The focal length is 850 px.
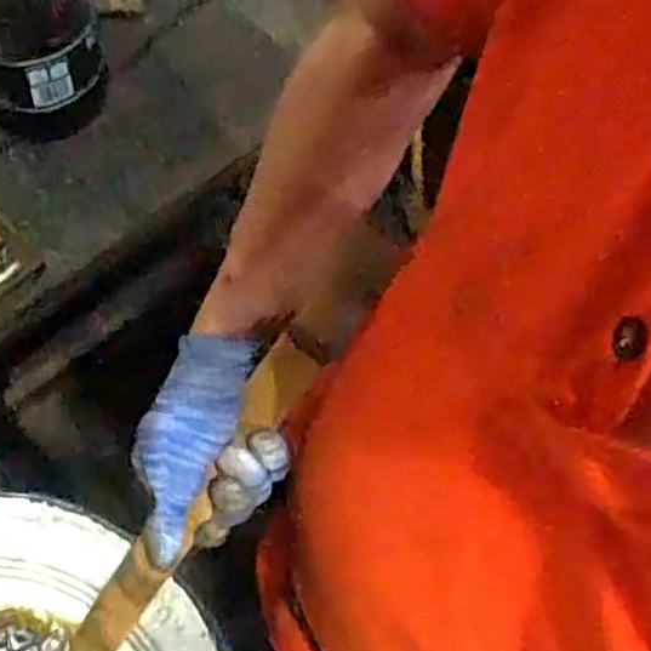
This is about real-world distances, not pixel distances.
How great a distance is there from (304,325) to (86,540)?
200mm

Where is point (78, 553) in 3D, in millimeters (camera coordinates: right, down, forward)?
(-156, 142, 514)

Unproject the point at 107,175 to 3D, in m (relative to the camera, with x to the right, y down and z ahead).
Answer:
(-0.294, -0.200, 1.100)

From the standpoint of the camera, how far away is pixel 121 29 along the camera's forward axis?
3.960 feet

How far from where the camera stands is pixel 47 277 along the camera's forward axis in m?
1.03

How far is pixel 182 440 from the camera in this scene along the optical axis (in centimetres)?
43.2

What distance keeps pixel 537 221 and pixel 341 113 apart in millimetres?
212

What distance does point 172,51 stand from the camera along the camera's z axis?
4.233 ft

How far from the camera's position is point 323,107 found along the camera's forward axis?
446 mm

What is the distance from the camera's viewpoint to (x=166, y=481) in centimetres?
43.0

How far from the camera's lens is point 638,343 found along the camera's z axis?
8.84 inches

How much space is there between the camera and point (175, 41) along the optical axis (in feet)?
4.24

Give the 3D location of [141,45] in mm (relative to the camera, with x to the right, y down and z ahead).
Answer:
(-280, -420, 1244)

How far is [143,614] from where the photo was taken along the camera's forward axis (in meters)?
0.52
